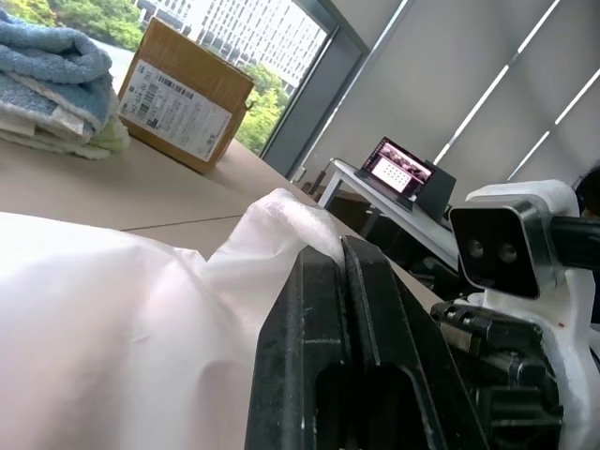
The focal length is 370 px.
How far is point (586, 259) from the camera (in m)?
0.123
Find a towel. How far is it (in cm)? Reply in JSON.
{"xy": [54, 77], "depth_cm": 30.1}
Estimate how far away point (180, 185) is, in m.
0.416
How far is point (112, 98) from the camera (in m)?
0.361
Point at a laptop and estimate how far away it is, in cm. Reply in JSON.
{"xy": [405, 185], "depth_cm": 170.4}
